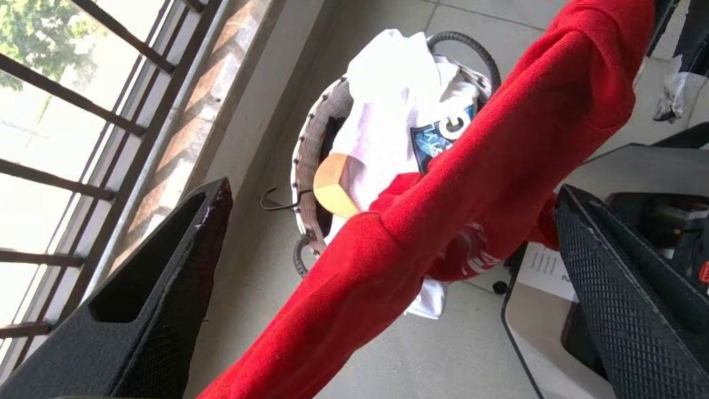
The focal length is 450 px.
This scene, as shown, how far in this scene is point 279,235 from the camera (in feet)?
3.617

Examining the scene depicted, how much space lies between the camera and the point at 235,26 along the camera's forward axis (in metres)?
0.907

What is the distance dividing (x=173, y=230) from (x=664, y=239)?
0.815 meters

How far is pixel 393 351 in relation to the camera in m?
0.993

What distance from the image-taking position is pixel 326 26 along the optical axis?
3.848 ft

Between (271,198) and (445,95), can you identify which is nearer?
(445,95)

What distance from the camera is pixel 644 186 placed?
0.723 meters

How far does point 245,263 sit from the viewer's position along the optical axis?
110.6 centimetres

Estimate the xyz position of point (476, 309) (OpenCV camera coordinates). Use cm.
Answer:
(26.6, 24.1, 97.5)

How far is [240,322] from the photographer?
1079mm

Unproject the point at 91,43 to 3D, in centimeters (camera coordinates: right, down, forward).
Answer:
(-43.3, -25.7, 74.6)

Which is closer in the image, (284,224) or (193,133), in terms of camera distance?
(193,133)

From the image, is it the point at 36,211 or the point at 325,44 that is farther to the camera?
the point at 325,44

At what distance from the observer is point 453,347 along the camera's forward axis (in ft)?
3.181

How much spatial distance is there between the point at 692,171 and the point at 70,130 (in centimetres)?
102.8

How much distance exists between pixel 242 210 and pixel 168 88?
0.364m

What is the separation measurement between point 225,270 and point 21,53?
2.079 feet

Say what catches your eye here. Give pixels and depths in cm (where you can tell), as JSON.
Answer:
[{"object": "red garment", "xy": [499, 146]}, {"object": "laundry basket", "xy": [304, 166], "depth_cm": 76.5}, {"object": "wooden hanger", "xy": [336, 183]}]
